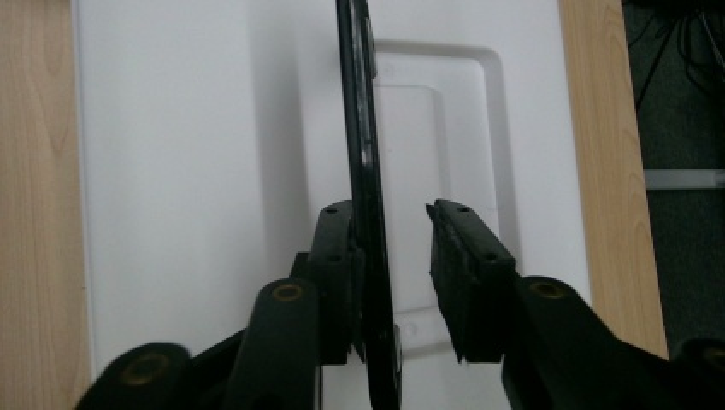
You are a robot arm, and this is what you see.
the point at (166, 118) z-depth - 21.6 cm
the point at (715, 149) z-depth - 131.9 cm
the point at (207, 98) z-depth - 22.2 cm
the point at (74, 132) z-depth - 22.8 cm
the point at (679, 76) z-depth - 128.0 cm
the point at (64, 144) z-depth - 22.6 cm
